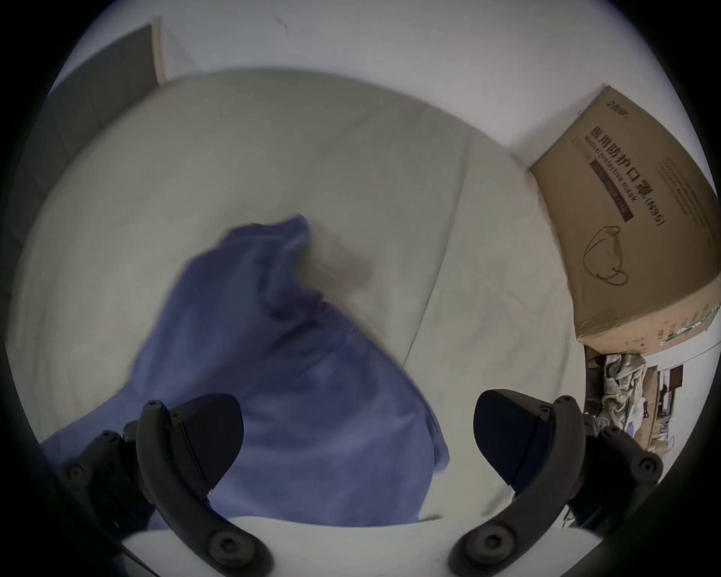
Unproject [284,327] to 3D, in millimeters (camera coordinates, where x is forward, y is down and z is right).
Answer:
(183, 35, -68)

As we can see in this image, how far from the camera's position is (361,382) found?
0.15 m

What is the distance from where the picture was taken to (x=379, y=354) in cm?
16.4

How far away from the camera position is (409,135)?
301 mm

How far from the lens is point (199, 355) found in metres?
0.16

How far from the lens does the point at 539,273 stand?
27.9 centimetres

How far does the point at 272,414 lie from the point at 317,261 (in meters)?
0.13

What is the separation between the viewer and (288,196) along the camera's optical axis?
194mm

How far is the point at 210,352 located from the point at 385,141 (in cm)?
35.3

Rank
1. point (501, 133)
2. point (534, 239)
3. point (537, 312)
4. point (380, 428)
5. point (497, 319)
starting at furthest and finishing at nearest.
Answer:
point (501, 133)
point (534, 239)
point (537, 312)
point (497, 319)
point (380, 428)

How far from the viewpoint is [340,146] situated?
0.24 meters

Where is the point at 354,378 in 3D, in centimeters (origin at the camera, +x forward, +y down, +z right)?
(15.2, 6.7, -0.5)

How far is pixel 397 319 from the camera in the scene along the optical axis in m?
0.18

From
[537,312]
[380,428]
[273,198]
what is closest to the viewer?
[380,428]

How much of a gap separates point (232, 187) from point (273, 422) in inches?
8.70

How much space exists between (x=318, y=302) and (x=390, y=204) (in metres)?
0.14

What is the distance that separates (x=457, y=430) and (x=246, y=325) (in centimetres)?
22.1

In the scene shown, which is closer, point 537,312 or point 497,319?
point 497,319

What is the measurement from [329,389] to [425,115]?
1.785ft

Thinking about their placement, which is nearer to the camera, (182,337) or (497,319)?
(182,337)

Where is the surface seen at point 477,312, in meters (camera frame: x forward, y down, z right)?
(0.207, 0.025, 0.127)

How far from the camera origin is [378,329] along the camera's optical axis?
0.564 feet
